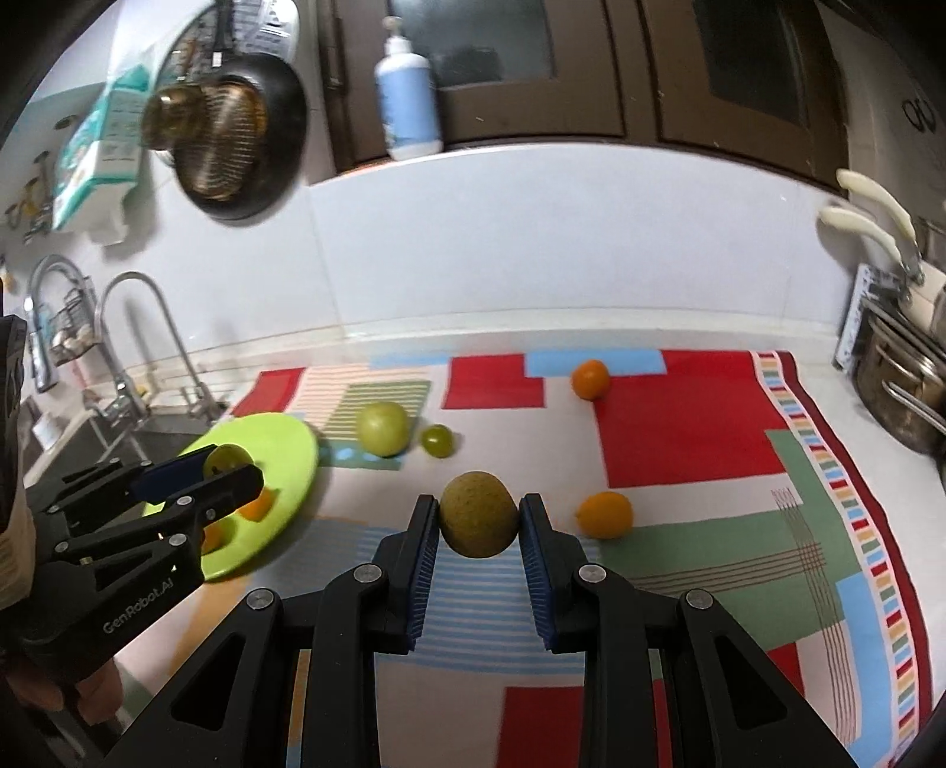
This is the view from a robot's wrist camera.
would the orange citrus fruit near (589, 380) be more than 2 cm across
Yes
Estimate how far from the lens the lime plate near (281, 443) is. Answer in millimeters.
About 338 mm
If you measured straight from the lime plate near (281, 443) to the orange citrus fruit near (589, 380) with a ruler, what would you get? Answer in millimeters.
About 318 mm
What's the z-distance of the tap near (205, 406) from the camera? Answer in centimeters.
About 42.6 cm
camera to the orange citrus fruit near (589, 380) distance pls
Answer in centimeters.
About 34.0 cm
